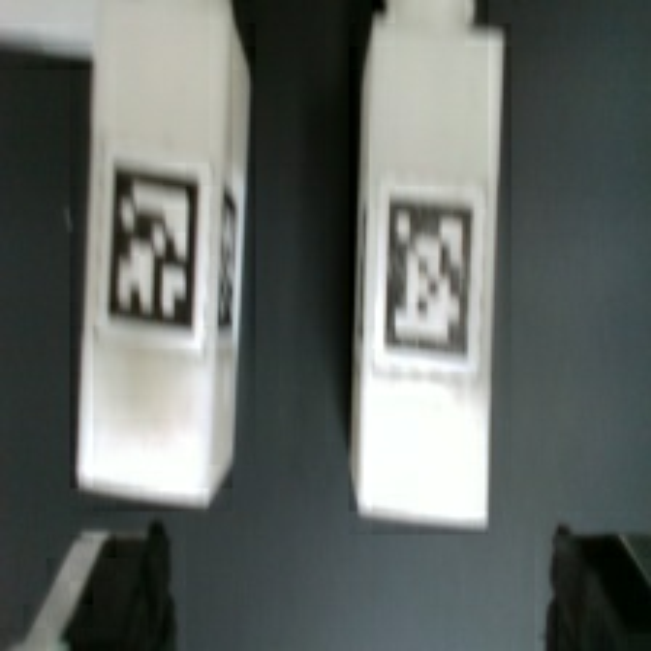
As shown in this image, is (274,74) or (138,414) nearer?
(138,414)

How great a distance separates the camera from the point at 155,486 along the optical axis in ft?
0.347

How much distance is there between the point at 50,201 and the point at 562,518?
16.1 centimetres

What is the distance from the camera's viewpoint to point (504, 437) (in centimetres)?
13.9

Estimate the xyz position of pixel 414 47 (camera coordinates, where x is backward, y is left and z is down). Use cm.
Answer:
(-10.6, -1.9, -3.5)

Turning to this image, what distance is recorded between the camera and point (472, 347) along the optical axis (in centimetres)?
10.8

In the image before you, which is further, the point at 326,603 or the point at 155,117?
the point at 326,603

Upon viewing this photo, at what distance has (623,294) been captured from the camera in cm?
13.9

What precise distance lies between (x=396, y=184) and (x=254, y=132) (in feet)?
0.162

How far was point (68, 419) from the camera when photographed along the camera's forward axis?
13.5 centimetres

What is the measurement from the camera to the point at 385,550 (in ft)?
0.453

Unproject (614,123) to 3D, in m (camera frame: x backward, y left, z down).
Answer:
(-0.139, -0.086, -0.033)

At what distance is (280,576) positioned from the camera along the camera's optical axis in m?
0.137

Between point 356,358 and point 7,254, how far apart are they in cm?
10.3

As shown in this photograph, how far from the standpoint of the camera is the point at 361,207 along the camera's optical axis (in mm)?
121

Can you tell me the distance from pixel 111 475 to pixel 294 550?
0.054 metres

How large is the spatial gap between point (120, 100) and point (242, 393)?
0.183 ft

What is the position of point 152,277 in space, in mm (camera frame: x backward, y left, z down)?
(-106, 41, -6)

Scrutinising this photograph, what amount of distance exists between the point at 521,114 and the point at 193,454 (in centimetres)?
10.8

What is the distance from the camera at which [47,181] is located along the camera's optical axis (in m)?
0.134

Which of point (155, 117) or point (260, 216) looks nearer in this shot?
point (155, 117)
